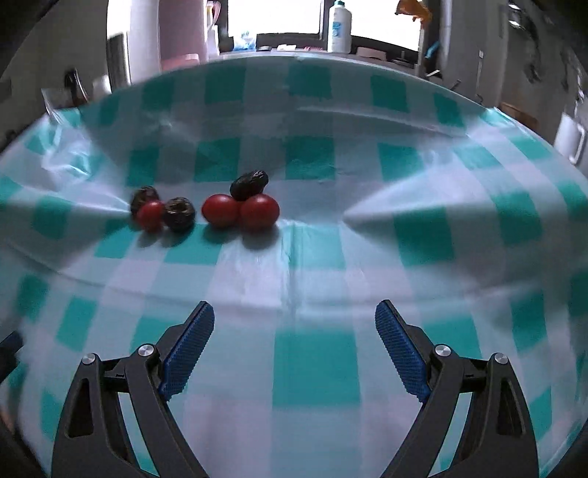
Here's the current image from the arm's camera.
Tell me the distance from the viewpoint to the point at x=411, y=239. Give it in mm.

It's about 204 mm away.

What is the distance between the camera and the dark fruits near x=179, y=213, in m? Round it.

Maybe 0.21 m.

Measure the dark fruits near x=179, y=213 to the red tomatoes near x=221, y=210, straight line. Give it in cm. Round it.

5 cm

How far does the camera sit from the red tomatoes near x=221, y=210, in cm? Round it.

I'd say 22 cm.

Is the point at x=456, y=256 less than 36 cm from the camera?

yep

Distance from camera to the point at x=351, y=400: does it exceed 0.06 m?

yep

